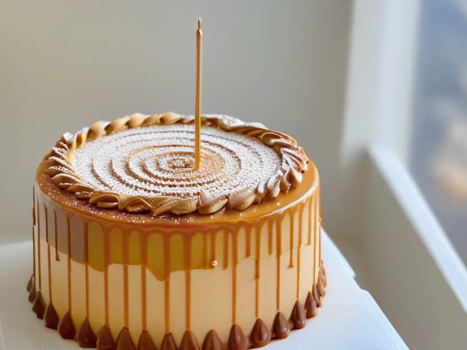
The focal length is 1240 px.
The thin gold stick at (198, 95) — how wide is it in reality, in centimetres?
0.4 centimetres.

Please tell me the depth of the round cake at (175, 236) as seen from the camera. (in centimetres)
80.9 centimetres.

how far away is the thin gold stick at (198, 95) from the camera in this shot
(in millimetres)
871 millimetres.

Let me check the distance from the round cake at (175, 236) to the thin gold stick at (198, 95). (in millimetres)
117 millimetres.

